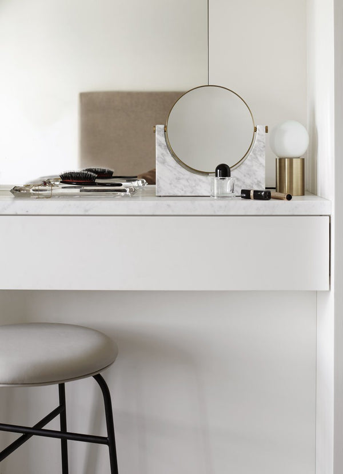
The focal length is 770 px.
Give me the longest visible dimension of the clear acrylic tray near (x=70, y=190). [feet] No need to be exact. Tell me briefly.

From one end to the other, the clear acrylic tray near (x=70, y=190) is roughly 1 foot.

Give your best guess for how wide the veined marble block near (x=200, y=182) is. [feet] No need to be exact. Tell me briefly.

The breadth of the veined marble block near (x=200, y=182) is about 1 foot.

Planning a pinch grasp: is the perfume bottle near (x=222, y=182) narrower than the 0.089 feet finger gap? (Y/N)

N

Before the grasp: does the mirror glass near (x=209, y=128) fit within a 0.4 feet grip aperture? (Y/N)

N

